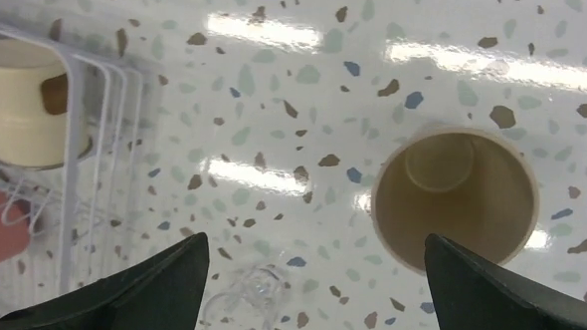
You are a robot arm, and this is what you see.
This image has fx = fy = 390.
If the gripper moves 30 centimeters in the direction it points, is it still short of the beige cup at 458,182, or not? Return a boolean. Answer: false
what's the forward distance to the rack at 63,264 from the fingertips along the approach axis Answer: about 7.7 centimeters
Must the end effector translate rightward to align with the beige cup at 458,182? Return a boolean. Answer: true
L/R offset to the rack at 63,264 from the tips? Answer: 20.7 centimeters to the left
